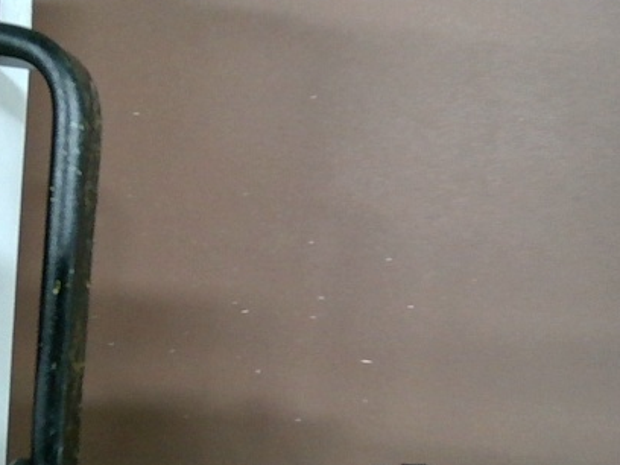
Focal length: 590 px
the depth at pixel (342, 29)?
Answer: roughly 28 cm
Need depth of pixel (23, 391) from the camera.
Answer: roughly 27 cm
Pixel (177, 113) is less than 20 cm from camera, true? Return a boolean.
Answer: false
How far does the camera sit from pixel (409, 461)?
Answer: roughly 28 cm
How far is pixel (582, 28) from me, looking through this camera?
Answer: roughly 28 cm
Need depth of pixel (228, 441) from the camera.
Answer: roughly 28 cm
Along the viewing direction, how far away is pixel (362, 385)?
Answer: roughly 28 cm
